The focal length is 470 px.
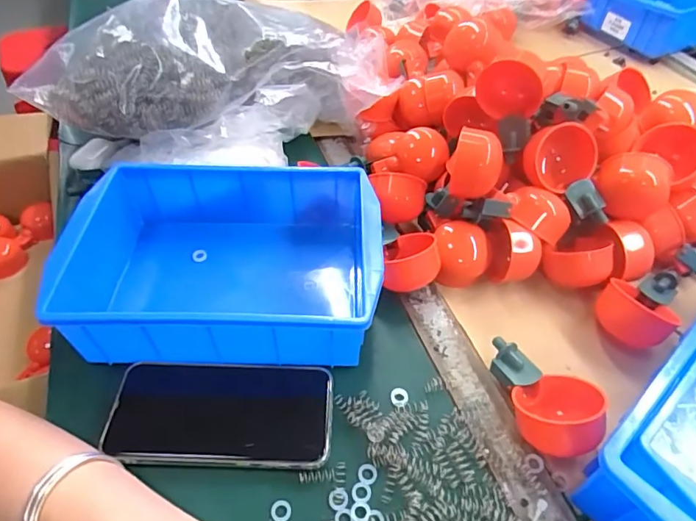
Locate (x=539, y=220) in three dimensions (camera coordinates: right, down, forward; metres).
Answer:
(0.181, -0.038, 0.445)

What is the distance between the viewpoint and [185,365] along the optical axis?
37.9cm

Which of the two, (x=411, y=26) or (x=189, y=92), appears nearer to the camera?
(x=189, y=92)

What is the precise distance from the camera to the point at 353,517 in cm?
32.0

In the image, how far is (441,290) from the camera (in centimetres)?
45.8

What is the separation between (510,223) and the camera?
43.9 cm

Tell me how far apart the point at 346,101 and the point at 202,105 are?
15.2cm

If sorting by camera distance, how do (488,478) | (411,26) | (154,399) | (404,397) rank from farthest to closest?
(411,26)
(154,399)
(404,397)
(488,478)

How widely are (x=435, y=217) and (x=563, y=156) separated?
13.6cm

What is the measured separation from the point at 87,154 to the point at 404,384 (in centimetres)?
43.4

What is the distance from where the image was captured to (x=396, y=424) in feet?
1.164

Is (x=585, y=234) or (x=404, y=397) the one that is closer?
(x=404, y=397)

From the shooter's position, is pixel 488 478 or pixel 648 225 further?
pixel 648 225

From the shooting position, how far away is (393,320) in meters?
0.429

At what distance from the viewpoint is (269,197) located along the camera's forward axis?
463 millimetres

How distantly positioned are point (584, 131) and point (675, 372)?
0.759 ft

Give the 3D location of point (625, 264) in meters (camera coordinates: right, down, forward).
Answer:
(0.255, 0.003, 0.431)

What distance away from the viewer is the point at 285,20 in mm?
481

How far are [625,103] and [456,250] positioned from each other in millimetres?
221

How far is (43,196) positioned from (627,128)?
791 mm

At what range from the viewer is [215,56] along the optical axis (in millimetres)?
477

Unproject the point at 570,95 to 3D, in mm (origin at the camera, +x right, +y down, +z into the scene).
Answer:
(221, -163, 466)

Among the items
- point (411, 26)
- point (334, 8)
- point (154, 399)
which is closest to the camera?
point (154, 399)
